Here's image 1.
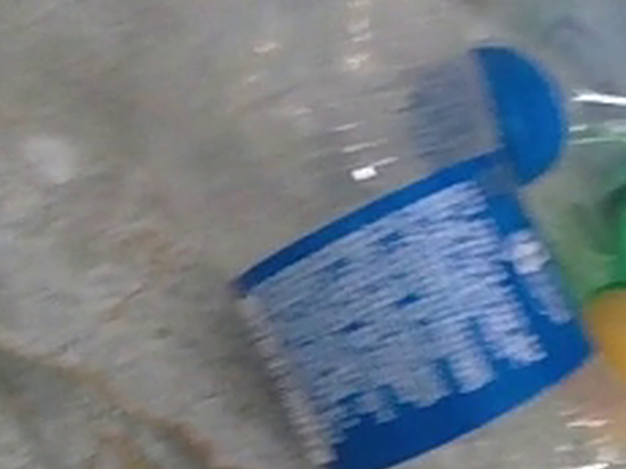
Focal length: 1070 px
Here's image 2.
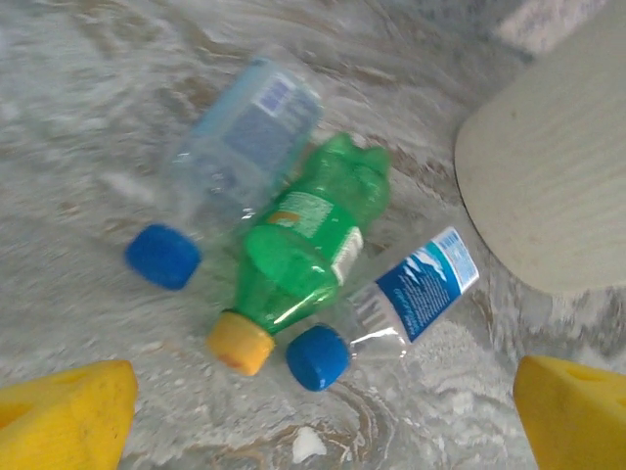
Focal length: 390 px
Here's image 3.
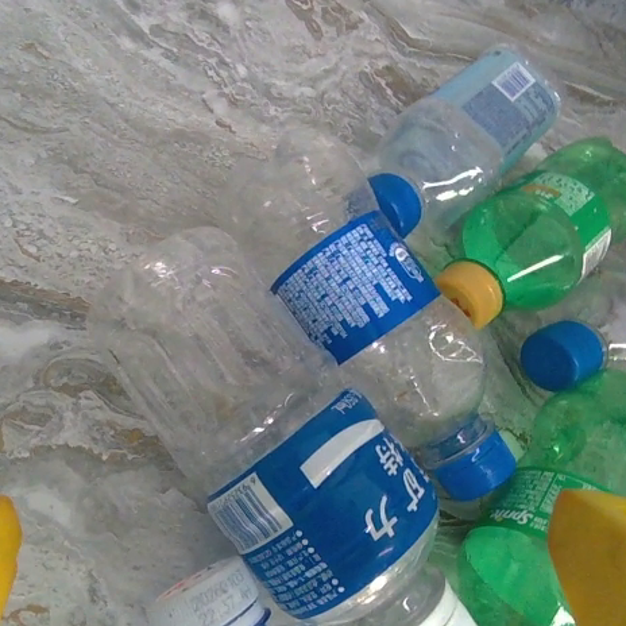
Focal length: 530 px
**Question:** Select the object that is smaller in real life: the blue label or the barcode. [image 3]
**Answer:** The barcode.

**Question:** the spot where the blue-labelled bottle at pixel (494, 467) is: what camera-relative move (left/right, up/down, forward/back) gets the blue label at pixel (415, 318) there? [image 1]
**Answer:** Right by 1.3 centimetres, then down by 2.5 centimetres, then forward by 0.1 centimetres.

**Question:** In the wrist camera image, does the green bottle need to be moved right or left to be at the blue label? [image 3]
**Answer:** Left.

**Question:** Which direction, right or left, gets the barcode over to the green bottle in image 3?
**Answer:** Right.

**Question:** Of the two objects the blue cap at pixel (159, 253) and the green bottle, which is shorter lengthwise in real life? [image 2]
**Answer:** The blue cap.

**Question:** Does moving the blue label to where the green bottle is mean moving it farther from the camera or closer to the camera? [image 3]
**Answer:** Farther.

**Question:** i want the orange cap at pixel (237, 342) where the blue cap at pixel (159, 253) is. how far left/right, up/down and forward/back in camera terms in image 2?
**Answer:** Left by 3.5 centimetres, then up by 4.1 centimetres, then back by 0.3 centimetres.

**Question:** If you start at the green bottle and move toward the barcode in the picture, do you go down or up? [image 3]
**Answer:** Down.

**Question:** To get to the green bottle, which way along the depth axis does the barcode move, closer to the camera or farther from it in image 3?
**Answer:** Farther.

